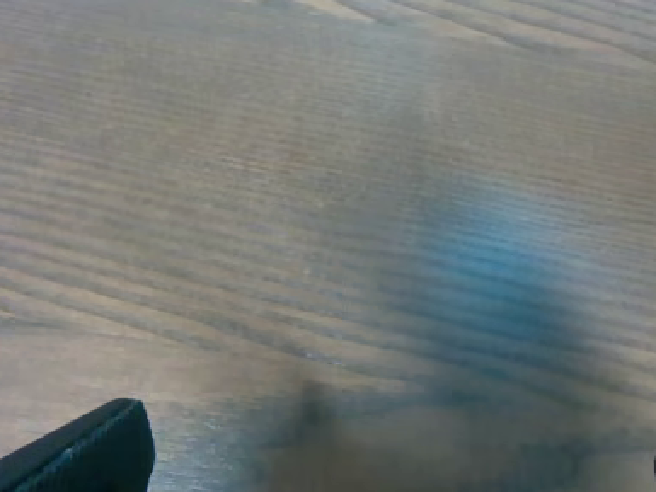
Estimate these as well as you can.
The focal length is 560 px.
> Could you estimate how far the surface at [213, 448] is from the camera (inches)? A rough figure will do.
7 inches
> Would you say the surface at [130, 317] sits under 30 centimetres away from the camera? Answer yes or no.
Yes
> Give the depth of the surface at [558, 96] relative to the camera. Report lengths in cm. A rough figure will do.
25 centimetres
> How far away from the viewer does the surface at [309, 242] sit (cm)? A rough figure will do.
22 centimetres
